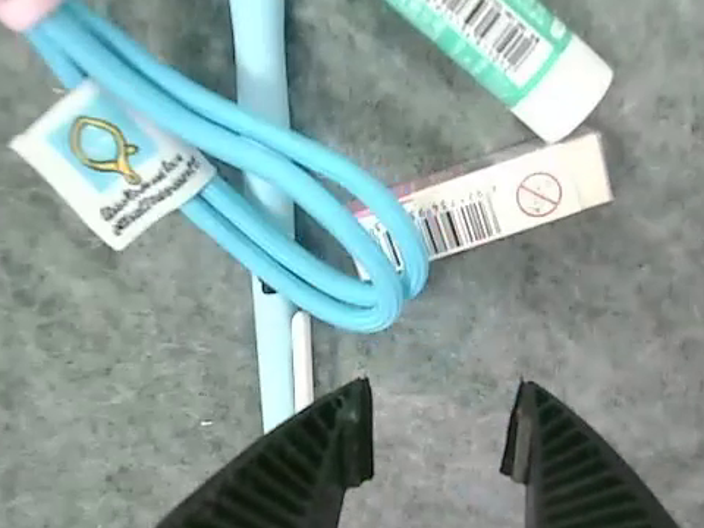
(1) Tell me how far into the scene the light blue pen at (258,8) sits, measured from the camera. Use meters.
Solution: About 0.136 m.
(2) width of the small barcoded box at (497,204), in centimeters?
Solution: About 1.7 cm.
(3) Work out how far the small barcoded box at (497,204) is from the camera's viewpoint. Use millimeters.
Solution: About 145 mm.
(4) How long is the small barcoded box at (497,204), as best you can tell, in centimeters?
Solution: About 4.3 cm.
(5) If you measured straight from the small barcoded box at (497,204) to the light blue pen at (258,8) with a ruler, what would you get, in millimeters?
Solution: About 64 mm.
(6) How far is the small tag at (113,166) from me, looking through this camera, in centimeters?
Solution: About 13.6 cm.
